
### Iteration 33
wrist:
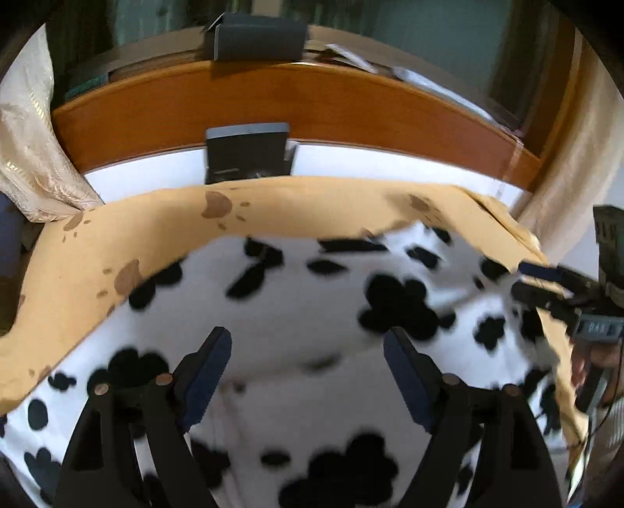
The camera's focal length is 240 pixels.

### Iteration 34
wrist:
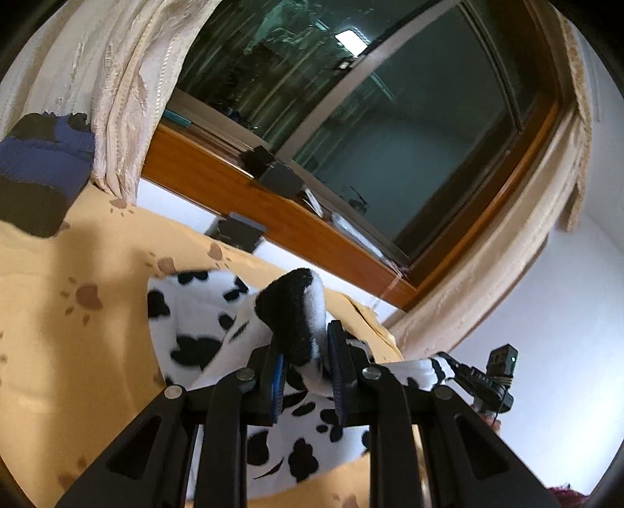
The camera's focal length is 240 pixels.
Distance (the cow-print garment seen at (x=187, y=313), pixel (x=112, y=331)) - 4.2 inches
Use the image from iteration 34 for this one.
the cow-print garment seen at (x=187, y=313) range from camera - 11.1 inches
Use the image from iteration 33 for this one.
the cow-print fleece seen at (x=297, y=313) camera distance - 7.0 inches
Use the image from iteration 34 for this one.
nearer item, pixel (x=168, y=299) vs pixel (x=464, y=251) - Pixel (x=168, y=299)
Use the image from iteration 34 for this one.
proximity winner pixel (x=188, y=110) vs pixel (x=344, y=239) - Pixel (x=188, y=110)
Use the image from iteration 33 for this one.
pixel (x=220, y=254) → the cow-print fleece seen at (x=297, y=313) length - 3.1 inches
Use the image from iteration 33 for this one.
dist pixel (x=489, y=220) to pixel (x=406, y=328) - 15.2 inches
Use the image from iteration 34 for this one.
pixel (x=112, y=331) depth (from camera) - 7.7 inches
